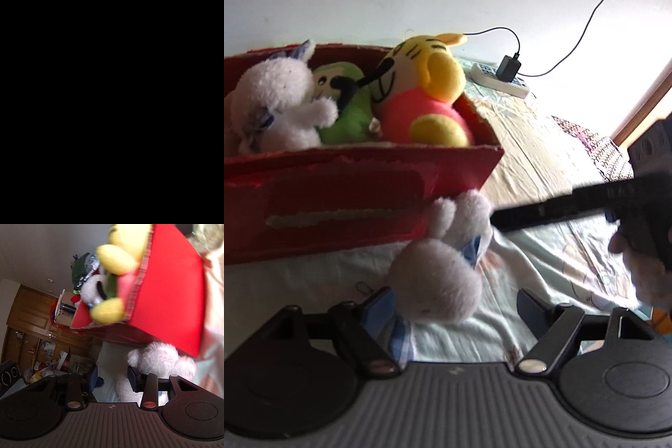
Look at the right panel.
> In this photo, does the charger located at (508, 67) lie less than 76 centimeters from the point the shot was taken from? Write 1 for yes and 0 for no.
1
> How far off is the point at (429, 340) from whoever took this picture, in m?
It's about 0.218 meters away.
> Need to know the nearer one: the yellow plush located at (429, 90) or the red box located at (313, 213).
The red box sits closer.
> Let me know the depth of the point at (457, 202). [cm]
About 21.3 centimeters from the camera.
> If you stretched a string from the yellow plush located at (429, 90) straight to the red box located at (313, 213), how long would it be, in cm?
That's roughly 13.8 centimeters.
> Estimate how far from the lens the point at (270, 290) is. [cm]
Roughly 18.6 centimeters.
